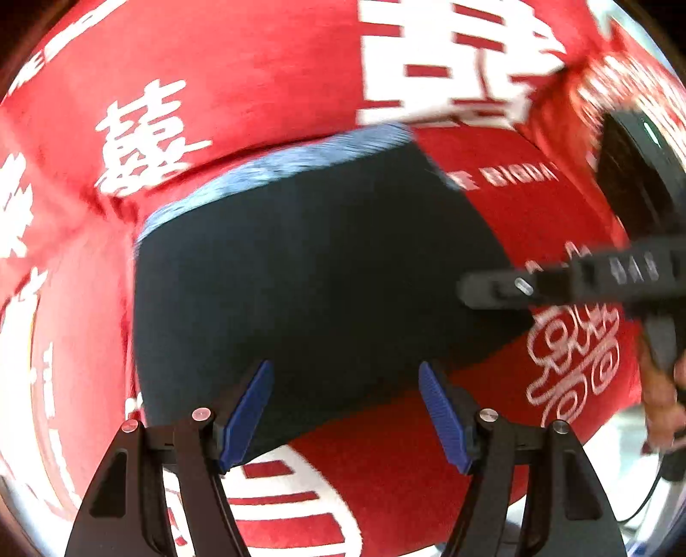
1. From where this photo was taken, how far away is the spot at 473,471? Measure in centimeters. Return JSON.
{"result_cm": 6}
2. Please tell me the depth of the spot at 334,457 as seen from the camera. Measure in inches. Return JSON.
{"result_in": 6}
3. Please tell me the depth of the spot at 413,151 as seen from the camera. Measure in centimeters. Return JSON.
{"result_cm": 18}
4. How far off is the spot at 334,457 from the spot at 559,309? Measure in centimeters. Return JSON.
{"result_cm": 25}
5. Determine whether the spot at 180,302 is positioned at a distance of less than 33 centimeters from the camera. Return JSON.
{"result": true}
